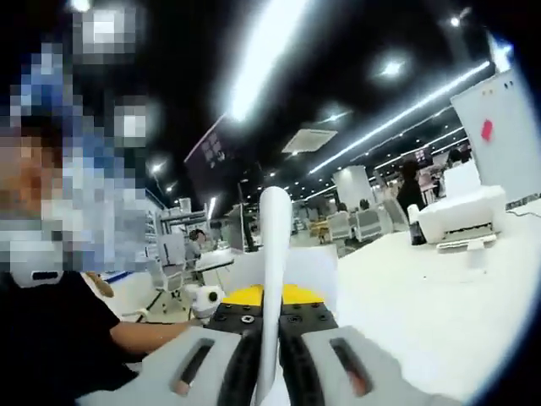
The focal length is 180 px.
range to pixel (x=330, y=109) (centimetres) = 278
further back: pixel (x=152, y=252) or the papers at (x=314, y=271) = pixel (x=152, y=252)
pixel (x=310, y=301) depth (centimetres) = 9
measured distance the papers at (x=314, y=271) to pixel (x=384, y=148) (centimetres) = 603
pixel (x=317, y=92) distance to camera (centimetres) = 235
pixel (x=350, y=133) depth (centimetres) = 365
depth at pixel (x=196, y=167) (centimetres) = 105
